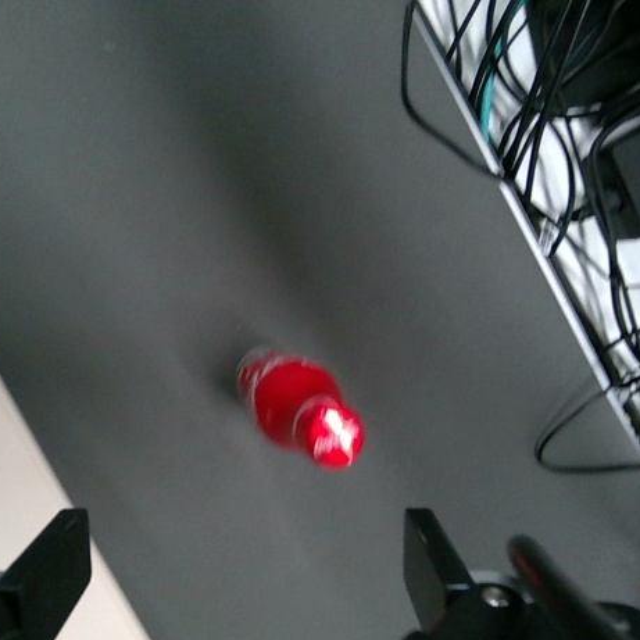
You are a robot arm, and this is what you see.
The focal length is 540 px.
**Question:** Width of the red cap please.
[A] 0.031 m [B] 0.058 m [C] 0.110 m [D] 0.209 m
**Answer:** [A]

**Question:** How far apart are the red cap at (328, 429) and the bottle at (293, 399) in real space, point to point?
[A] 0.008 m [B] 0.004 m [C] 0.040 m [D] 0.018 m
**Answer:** [C]

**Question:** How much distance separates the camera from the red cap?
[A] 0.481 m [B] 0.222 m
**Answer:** [B]

